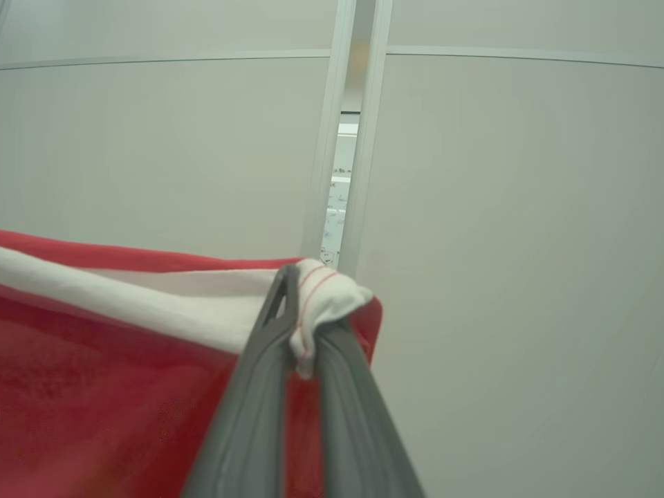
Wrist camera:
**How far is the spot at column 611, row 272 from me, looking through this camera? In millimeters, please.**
It's roughly 570 mm from the lens.

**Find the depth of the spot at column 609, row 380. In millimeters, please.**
Roughly 548 mm from the viewpoint.

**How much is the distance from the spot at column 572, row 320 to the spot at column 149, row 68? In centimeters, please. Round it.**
Roughly 96 cm.

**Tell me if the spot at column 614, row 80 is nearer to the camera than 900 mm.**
Yep

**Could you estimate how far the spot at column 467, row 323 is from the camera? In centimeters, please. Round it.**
Approximately 58 cm.

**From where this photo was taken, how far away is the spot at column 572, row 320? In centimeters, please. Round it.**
Close to 57 cm.

